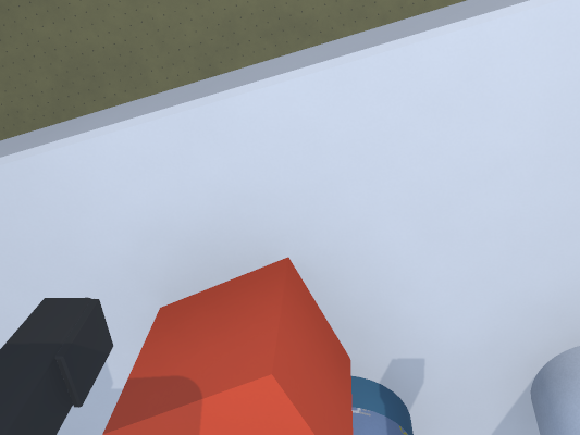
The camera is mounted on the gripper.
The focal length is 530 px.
In this wrist-cam shot, should you move up or down to point straight at the cube at x=239, y=364?
=> Down.
Where does pixel x=529, y=153 lie vertically with respect to the gripper's line of approach, according to the wrist camera, in millimeters?
=> Up: 2 millimeters.
Please report the left/right offset of pixel x=529, y=153 from the gripper. [millimeters]
=> Right: 56 millimeters.
Does reaching the cube at x=239, y=364 mean moving the hand left or right?
=> Left.
